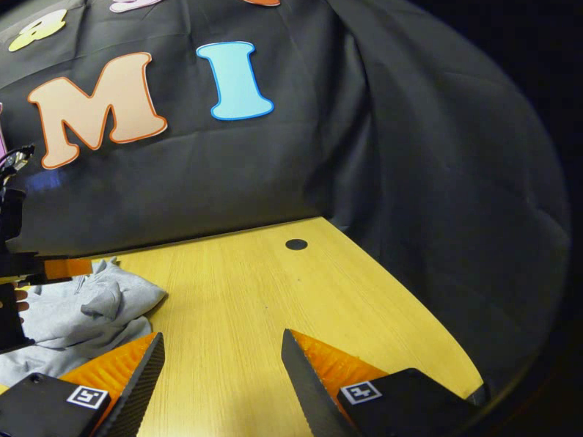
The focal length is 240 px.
Q1. What margin of depth does the spot at pixel (239, 111) have over the spot at pixel (358, 302) (cm)? Round it. Return JSON.
A1. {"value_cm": 17}

Q2. Compute the depth of the spot at pixel (289, 407) in camera coordinates. Give it in cm. Round it. Return JSON.
A2. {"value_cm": 20}

Q3. Distance from camera to the spot at pixel (108, 132): does it exceed 100 cm? Return JSON.
A3. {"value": false}

Q4. Guess how far the spot at pixel (117, 203) is from the lens. Give it in cm. Round it. Return JSON.
A4. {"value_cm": 52}

Q5. What is the depth value of the spot at pixel (394, 244) (cm)? Round it. Return JSON.
A5. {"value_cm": 83}

Q6. What's the distance from my viewpoint to the spot at pixel (154, 158) (cm)? Round it. Return JSON.
A6. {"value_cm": 52}

